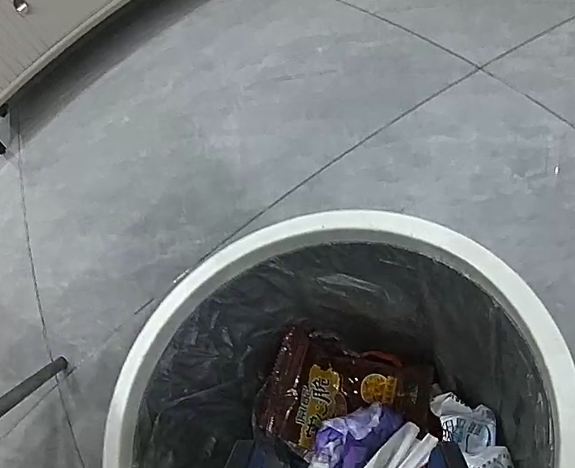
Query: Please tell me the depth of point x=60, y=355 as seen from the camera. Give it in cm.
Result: It's 67.6cm away.
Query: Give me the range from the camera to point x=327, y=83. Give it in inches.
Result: It's roughly 31.2in from the lens.
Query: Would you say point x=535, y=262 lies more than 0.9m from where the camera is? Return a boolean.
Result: false
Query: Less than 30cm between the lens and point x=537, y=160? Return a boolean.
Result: false
